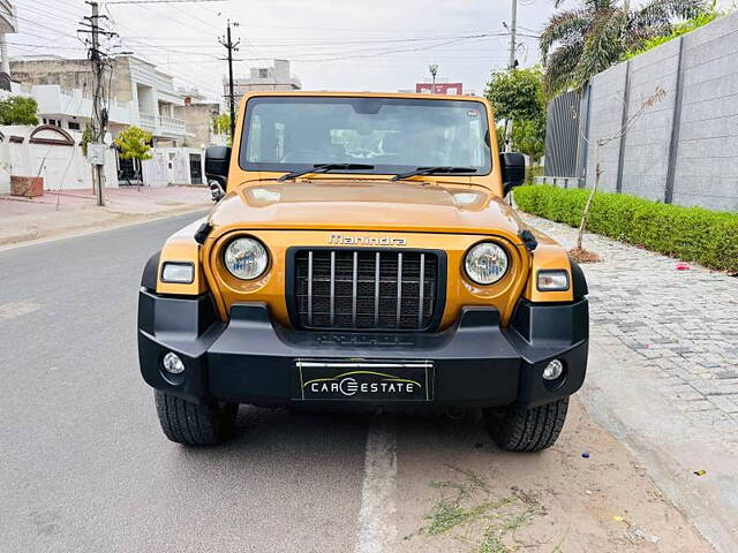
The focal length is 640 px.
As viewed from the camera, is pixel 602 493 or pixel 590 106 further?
pixel 590 106

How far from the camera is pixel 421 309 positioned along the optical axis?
2.89 meters

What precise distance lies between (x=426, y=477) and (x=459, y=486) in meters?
0.18

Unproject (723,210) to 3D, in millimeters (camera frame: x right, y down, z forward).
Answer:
(5187, -970, 9359)

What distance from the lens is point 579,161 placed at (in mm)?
17250

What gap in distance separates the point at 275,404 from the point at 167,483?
71 centimetres

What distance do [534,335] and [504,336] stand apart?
129mm

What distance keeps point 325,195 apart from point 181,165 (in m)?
47.7

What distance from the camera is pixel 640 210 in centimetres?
1051

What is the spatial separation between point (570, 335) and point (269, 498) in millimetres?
1557

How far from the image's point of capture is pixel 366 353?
2.72 metres

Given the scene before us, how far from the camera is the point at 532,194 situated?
18.3 m

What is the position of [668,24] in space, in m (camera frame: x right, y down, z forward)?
(9.51, -8.01, 20.33)

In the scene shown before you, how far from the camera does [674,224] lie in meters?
9.38

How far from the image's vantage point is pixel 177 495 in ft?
9.73

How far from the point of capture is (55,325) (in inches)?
237

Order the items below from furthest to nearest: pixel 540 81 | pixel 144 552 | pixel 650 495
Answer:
pixel 540 81 > pixel 650 495 > pixel 144 552

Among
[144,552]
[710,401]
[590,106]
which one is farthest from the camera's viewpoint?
[590,106]

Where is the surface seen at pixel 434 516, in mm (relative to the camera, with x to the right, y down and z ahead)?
(286, 1055, 2807)

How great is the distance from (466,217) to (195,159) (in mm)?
49507

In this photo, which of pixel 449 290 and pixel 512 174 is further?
pixel 512 174

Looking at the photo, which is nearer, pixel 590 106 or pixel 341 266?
pixel 341 266

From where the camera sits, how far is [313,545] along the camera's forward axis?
260 cm
